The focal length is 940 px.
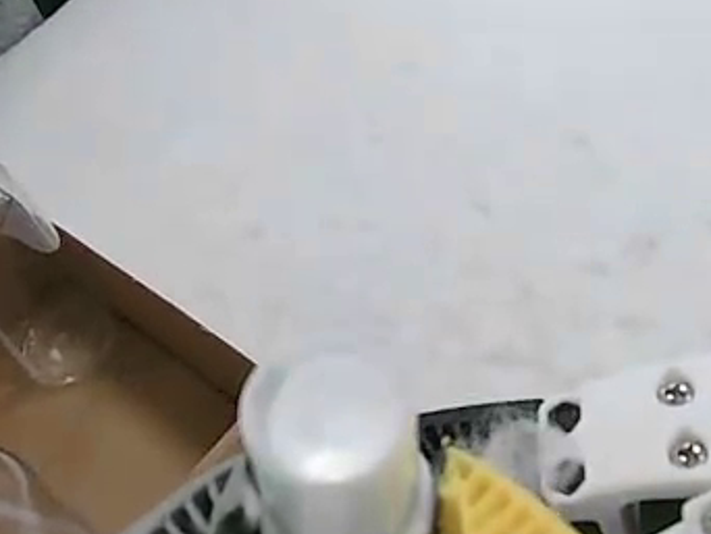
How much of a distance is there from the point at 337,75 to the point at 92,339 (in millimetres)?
176

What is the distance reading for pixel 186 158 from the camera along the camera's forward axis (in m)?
0.456

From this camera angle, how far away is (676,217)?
389mm

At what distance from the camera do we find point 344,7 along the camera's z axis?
1.635 feet

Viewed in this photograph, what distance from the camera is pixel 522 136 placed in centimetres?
42.8

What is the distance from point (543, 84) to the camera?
0.445 metres

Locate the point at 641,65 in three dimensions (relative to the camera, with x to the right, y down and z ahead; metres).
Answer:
(0.134, -0.094, 0.443)

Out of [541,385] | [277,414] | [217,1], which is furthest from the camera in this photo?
[217,1]

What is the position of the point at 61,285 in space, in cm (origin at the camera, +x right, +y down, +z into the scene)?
(-13.5, 0.9, 43.1)

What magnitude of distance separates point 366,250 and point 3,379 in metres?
0.168

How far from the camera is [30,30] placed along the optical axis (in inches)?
21.44

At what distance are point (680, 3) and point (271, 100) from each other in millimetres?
207

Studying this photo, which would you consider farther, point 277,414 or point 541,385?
point 541,385

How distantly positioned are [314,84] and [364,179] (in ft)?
0.225

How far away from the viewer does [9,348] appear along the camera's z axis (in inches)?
15.88

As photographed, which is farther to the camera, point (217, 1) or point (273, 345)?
point (217, 1)

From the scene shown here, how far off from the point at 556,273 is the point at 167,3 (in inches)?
11.06

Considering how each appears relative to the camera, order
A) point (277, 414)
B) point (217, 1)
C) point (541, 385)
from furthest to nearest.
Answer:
point (217, 1)
point (541, 385)
point (277, 414)

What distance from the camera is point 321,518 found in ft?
0.357

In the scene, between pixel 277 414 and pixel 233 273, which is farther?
pixel 233 273

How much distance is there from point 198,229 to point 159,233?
0.019m

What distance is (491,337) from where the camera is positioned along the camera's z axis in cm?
37.2

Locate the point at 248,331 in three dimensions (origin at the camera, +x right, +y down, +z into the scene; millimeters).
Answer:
(-45, 27, 394)
